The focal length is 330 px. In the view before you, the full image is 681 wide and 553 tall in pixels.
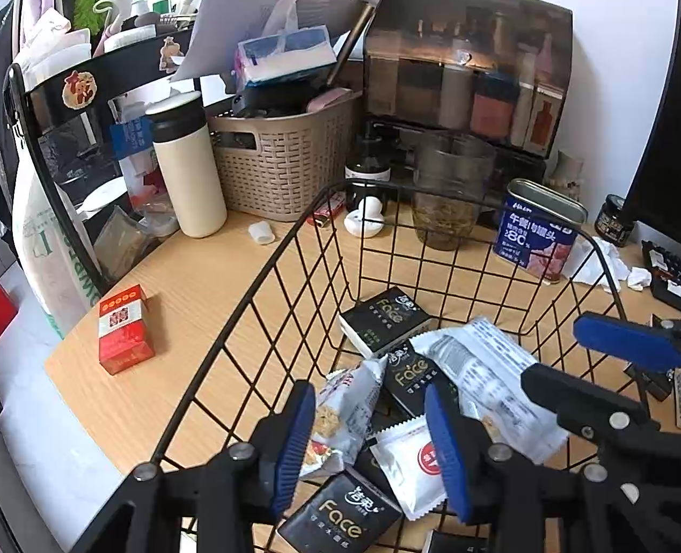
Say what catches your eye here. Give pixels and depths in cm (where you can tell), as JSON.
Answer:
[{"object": "wire basket", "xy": [286, 281]}, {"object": "bench", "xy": [168, 281], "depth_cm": 34.2}, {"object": "glass jar", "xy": [450, 195]}]

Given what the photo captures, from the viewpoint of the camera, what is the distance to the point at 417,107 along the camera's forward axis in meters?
0.35

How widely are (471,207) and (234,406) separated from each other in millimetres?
305

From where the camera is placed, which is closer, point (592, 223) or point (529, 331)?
point (529, 331)

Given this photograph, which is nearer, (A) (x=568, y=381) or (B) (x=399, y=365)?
(A) (x=568, y=381)

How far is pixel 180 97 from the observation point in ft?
0.97

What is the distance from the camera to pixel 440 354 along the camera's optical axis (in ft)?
0.64

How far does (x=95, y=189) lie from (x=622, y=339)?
0.91 m

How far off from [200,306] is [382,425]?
0.21 metres

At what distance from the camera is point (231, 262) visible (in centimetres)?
35.9

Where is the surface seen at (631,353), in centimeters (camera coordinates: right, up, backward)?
(12.4, -3.1, -9.7)

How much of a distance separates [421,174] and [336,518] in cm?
30.4

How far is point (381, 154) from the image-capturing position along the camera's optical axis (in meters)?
0.37

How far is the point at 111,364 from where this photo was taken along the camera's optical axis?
0.24 metres

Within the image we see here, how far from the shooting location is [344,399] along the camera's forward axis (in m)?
0.18

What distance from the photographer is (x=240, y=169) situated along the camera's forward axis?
0.38m

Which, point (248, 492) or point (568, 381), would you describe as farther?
point (568, 381)

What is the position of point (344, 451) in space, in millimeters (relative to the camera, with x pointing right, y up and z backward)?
(1, -90, -153)
